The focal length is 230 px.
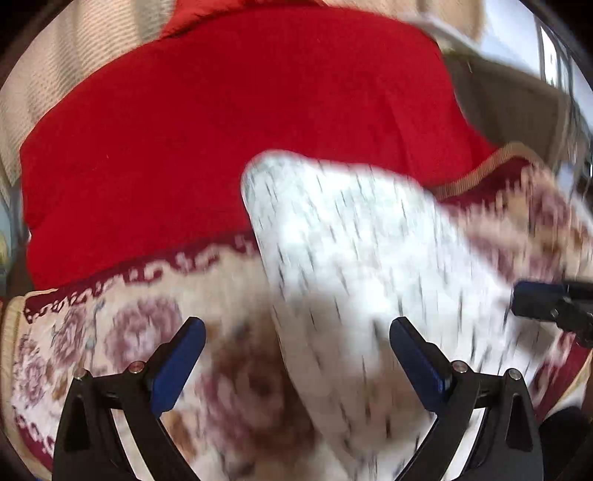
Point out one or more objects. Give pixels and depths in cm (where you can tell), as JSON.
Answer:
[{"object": "red blanket", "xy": [222, 130], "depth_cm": 35.1}, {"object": "floral rug", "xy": [122, 333], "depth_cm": 21.4}, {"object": "folded white crackle-print garment", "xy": [371, 259]}]

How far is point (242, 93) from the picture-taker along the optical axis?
1.118ft

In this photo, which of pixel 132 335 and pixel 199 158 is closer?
pixel 132 335

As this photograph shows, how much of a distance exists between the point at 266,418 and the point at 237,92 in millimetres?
483

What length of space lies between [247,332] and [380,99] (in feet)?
1.545

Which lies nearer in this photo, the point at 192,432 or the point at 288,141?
the point at 192,432

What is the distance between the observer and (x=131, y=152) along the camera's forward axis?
1.076 ft

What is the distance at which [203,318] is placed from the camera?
225 mm

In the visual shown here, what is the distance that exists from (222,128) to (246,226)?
7.54 inches

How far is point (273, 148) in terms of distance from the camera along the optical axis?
0.361 m

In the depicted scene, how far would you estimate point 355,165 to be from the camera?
375 millimetres

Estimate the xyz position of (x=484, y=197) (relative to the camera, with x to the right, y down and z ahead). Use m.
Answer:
(0.412, -0.127, 0.360)

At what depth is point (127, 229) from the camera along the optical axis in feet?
1.115

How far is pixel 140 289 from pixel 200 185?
0.199 metres

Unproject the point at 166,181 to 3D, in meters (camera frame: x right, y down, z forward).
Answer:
(-0.230, -0.131, 0.346)

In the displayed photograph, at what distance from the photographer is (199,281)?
26.3 centimetres

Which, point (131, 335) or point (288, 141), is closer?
point (131, 335)

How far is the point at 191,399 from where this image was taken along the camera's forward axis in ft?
0.528
